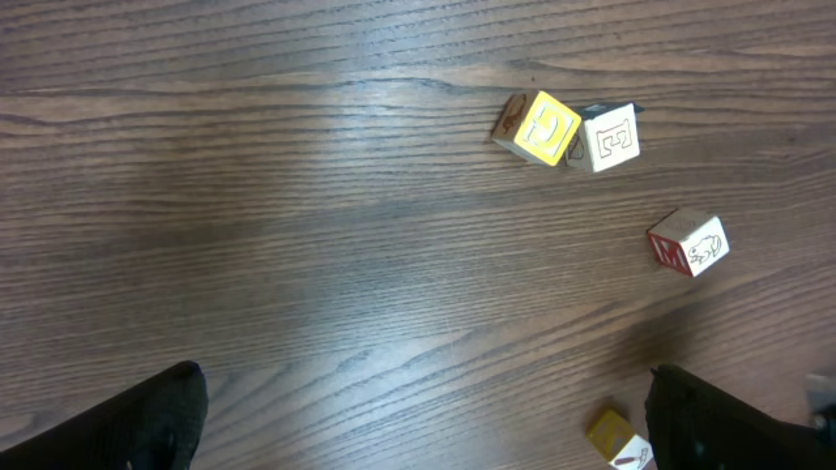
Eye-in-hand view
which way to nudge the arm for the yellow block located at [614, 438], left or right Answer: right
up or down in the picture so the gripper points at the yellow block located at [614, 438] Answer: down
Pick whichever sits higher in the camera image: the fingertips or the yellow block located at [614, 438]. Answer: the fingertips
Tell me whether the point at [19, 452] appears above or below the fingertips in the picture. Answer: below
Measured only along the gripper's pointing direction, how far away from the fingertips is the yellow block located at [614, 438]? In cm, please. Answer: 14.4 centimetres
